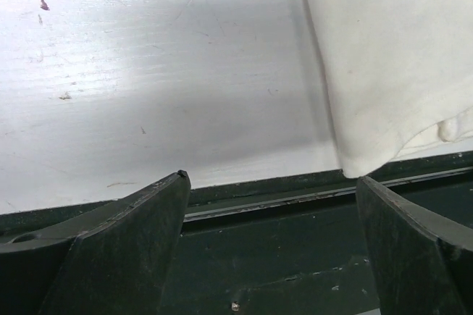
the cloth located at (453, 50) distance from fingertips ... 0.151 m.
